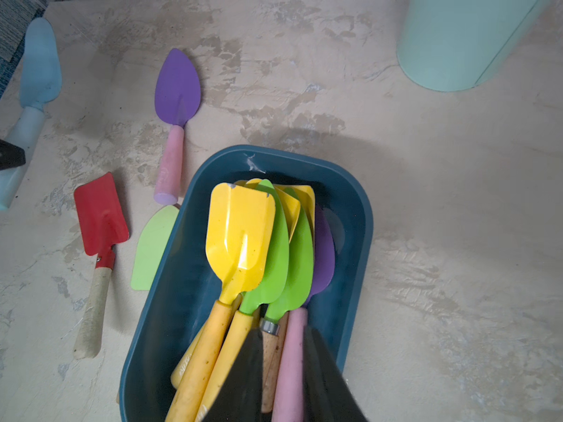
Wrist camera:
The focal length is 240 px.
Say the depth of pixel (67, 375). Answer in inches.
11.2 in or so.

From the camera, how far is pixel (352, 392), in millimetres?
Estimated at 217 mm.

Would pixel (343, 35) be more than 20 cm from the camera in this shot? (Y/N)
Y

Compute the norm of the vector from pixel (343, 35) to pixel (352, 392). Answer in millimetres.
I'd say 373 mm.

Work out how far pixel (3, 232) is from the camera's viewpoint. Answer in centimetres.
36.6 cm.

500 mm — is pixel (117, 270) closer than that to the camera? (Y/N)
Y

